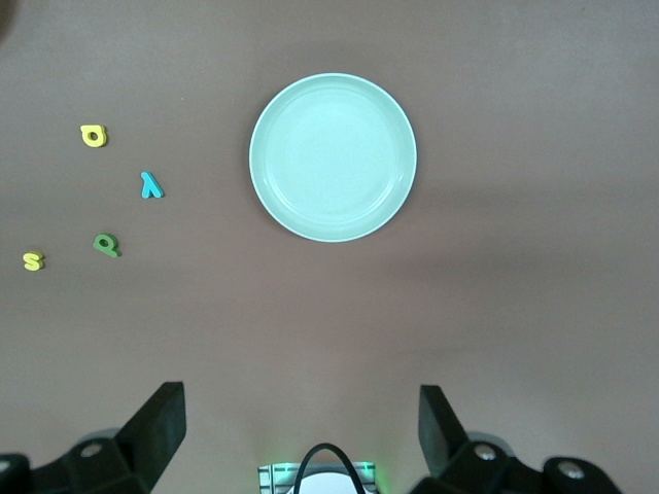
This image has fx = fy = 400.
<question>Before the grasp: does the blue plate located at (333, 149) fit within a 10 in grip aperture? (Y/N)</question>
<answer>Y</answer>
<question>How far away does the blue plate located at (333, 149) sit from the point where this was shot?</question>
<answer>0.488 m</answer>
